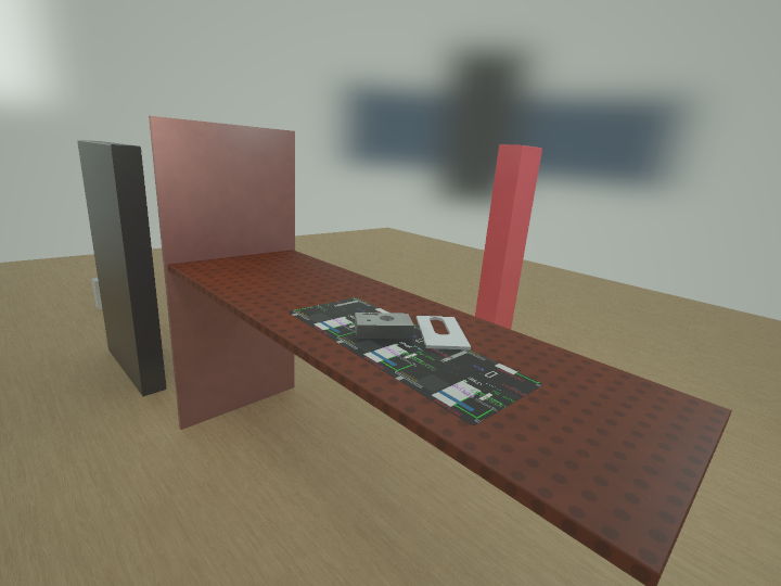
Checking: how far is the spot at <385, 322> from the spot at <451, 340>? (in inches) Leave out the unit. 7.1
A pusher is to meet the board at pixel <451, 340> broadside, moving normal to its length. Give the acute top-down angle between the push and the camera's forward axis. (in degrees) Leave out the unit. 86
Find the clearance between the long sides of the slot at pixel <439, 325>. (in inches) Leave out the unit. 1.7
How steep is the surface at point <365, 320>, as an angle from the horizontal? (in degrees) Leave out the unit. 2
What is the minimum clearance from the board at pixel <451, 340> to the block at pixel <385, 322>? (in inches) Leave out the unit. 1.1
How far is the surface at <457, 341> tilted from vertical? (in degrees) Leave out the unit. 89
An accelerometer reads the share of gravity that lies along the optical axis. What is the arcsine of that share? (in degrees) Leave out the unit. 18
